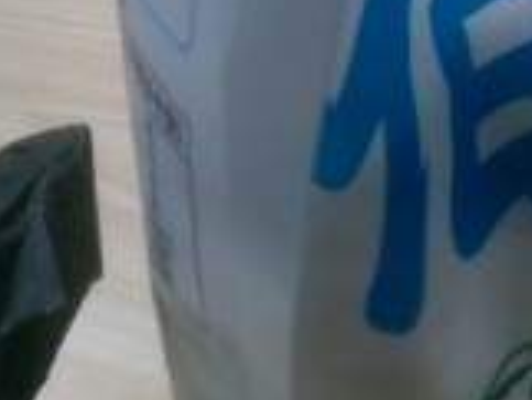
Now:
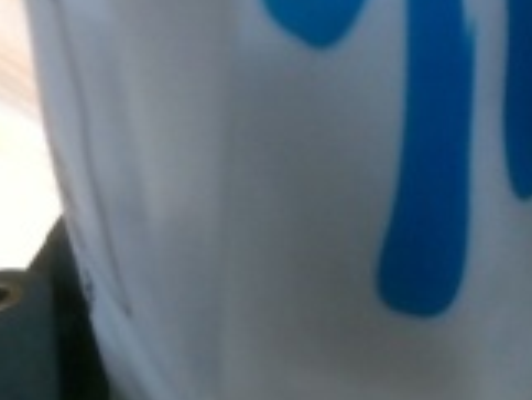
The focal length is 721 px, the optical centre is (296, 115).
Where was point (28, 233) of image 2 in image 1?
hidden
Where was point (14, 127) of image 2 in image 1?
out of view
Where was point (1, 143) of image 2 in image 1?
out of view
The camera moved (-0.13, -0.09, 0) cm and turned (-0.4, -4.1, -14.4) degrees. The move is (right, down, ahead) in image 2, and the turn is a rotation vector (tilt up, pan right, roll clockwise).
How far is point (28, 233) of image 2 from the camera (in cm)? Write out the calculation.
In image 1: hidden, so can't triangulate
Depth ~ 18.5 cm
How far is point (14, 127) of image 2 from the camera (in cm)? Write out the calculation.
In image 1: out of view, so can't triangulate
Depth ~ 21.3 cm
